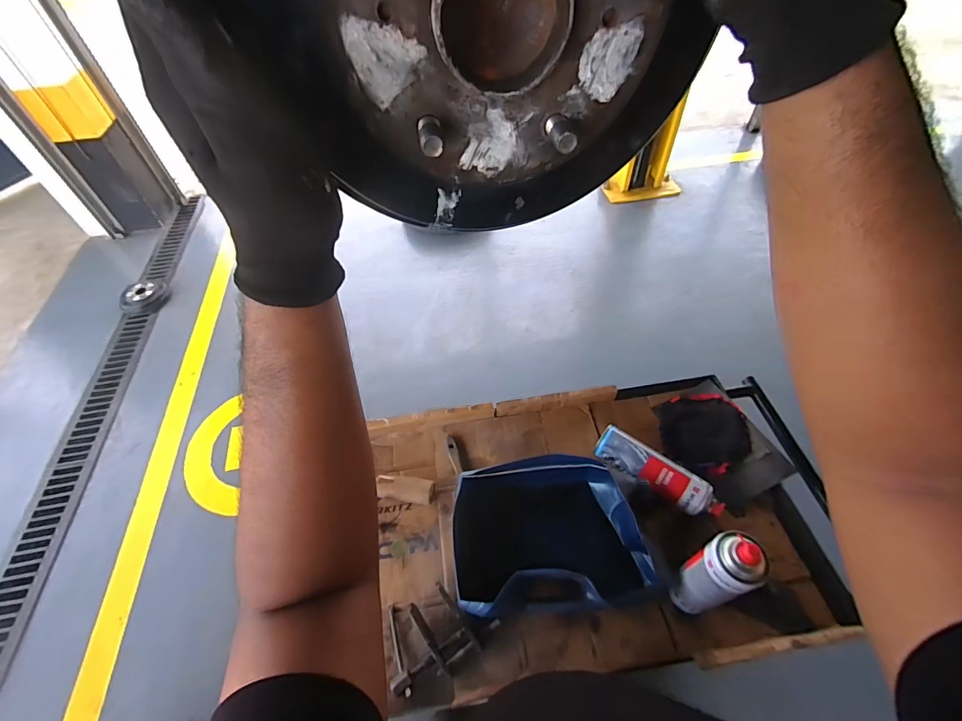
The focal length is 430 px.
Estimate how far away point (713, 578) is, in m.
0.569
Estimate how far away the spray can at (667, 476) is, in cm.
76.1
